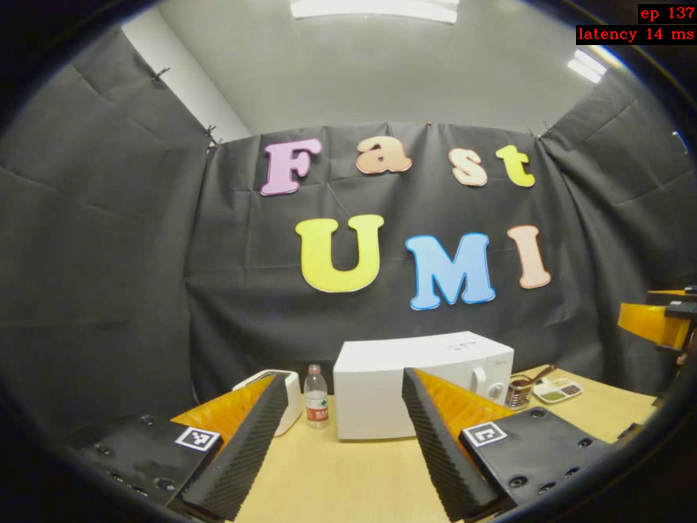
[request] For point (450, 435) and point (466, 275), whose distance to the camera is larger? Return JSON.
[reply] {"result": "point (466, 275)"}
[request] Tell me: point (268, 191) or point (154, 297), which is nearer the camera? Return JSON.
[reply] {"result": "point (154, 297)"}
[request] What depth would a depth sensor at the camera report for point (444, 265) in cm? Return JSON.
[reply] {"result_cm": 93}
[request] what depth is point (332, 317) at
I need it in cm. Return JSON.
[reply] {"result_cm": 89}
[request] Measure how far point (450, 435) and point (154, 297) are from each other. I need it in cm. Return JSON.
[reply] {"result_cm": 96}
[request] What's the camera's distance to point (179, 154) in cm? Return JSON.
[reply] {"result_cm": 88}
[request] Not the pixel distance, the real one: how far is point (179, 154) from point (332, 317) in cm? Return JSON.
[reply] {"result_cm": 109}
